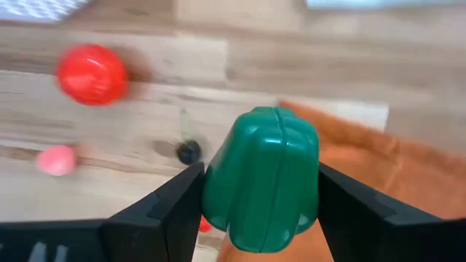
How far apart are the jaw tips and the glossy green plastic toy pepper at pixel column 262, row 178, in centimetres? 2.9 centimetres.
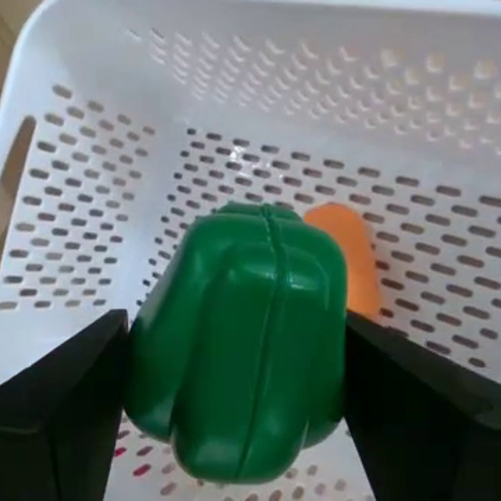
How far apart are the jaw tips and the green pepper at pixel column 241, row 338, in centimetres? 2.8 centimetres.
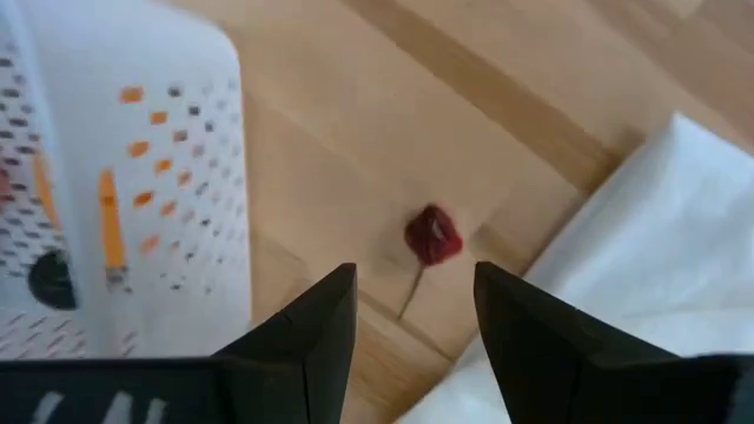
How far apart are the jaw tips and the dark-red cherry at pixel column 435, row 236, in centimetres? 2.5 centimetres.
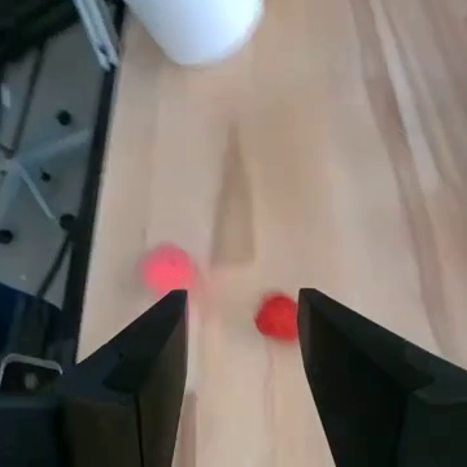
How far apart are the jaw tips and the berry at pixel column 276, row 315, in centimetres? 10.4 centimetres.
